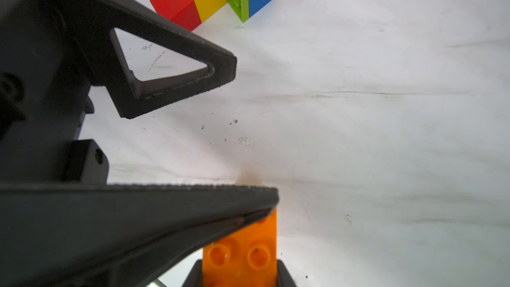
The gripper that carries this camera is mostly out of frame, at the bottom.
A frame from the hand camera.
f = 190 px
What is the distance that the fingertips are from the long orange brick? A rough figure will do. Distance is 20 millimeters.
